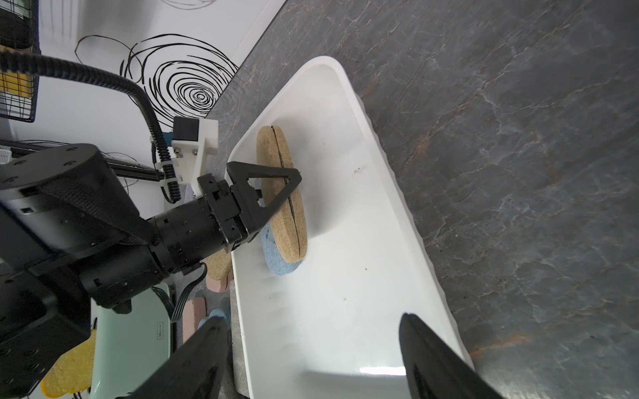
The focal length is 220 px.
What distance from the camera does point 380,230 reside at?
0.24 metres

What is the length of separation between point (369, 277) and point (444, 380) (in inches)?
7.42

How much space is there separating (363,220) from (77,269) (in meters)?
0.26

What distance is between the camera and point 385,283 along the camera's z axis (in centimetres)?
23.5

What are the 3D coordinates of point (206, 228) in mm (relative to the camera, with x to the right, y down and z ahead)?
(-100, 26, 209)

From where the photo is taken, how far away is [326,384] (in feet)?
0.89

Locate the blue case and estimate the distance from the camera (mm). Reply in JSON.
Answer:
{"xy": [280, 267], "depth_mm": 309}

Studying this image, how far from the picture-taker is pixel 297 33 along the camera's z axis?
38.8 centimetres

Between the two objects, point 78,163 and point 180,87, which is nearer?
point 78,163

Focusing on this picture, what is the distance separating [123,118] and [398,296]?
83.1 centimetres

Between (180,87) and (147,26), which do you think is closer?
(147,26)

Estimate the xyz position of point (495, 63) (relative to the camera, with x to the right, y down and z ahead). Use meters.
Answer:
(0.160, -0.111, 0.196)

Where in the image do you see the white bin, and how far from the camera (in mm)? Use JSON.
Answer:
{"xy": [345, 283], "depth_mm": 268}

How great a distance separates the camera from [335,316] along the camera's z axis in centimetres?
27.4

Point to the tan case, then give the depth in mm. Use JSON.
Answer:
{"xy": [290, 233], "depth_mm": 259}

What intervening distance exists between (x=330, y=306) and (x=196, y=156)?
22.9 cm

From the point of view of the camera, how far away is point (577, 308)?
152 millimetres

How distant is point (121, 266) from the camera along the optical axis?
181 millimetres

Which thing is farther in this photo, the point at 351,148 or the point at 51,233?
the point at 351,148

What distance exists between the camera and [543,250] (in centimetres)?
16.5
